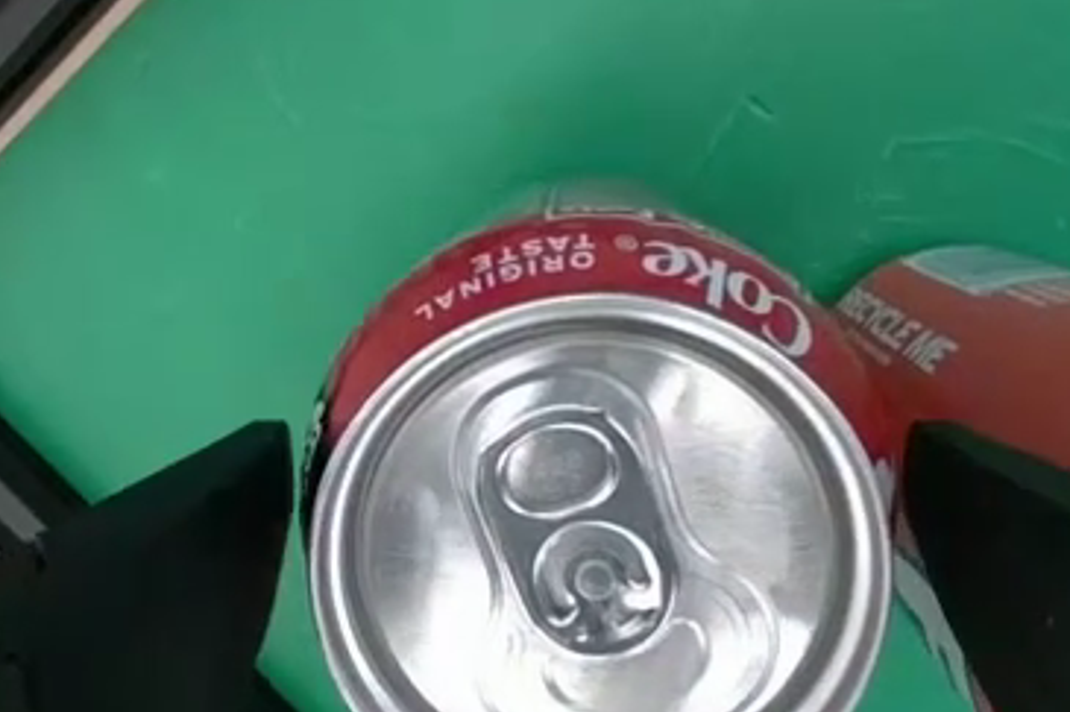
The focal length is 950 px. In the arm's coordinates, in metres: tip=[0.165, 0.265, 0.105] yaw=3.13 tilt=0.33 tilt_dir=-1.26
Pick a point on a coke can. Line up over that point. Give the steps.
Coke can: at (587, 531)
Spot straight below the gripper: (601, 463)
Error right in the picture ≈ -0.001 m
Error up in the picture ≈ -0.003 m
Picture right, in the arm's axes = (cos(yaw), sin(yaw)) = (cos(3.13), sin(3.13)) = (-1.000, 0.012)
Picture up, in the arm's axes = (-sin(yaw), cos(yaw)) = (-0.012, -1.000)
Move = error right × picture right + error up × picture up = -0.001 × (-1.000, 0.012) + (-0.003) × (-0.012, -1.000) = (0.001, 0.003) m
New position = tip + move = (0.165, 0.265) + (0.001, 0.003) = (0.166, 0.268) m
Length of the move = √(0.001² + 0.003²) = 0.003 m
Lined up to begin with (within 0.02 m)? 0.003 < 0.02, so yes
